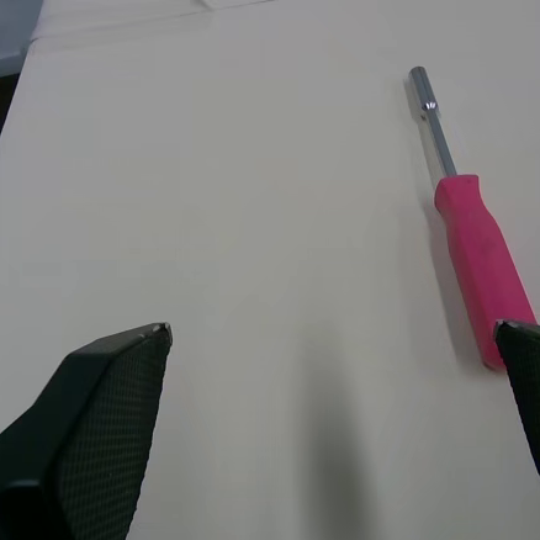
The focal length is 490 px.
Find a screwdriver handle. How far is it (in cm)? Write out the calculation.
Pixel: (493, 295)
Opposite edges: (458, 278), (512, 260)
Apparent size = sqrt((512 - 458)^2 + (278 - 260)^2) = 57 px
True size: about 2.0 cm
Depth = focal length * true size / apparent size = 490 * 2.0 / 57 = 17.2 cm
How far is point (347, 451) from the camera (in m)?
0.169
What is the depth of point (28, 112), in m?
0.308
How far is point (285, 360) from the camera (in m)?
0.190
